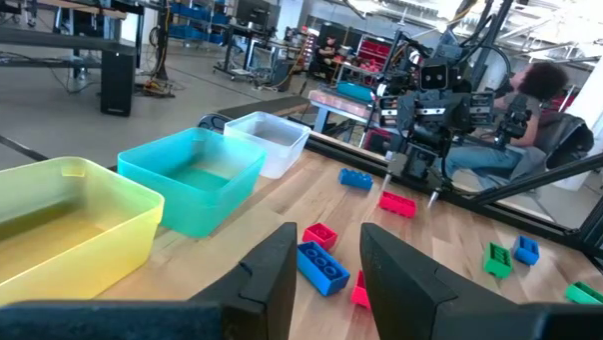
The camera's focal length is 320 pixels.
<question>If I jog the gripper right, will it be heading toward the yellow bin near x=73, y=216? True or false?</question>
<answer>False.</answer>
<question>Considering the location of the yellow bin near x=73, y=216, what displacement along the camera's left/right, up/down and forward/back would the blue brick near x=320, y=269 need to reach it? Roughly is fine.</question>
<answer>259mm to the left, 59mm up and 16mm back.</answer>
